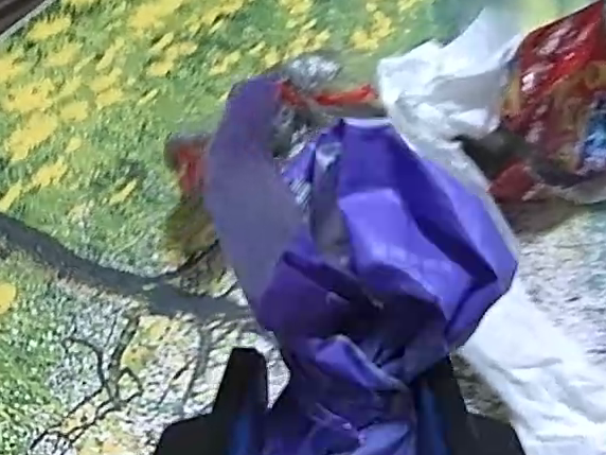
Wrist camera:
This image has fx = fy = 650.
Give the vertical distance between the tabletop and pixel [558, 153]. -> Roughly 25 millimetres.
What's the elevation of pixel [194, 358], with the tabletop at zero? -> Roughly 0 millimetres.
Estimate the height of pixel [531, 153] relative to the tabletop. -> Roughly 27 millimetres.
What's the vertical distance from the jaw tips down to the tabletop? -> Roughly 57 millimetres.
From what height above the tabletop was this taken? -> Roughly 170 millimetres.
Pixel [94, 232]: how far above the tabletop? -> Roughly 0 millimetres.
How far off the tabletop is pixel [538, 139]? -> Roughly 30 millimetres.
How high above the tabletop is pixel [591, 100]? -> Roughly 42 millimetres.
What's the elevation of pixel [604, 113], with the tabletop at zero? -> Roughly 37 millimetres.
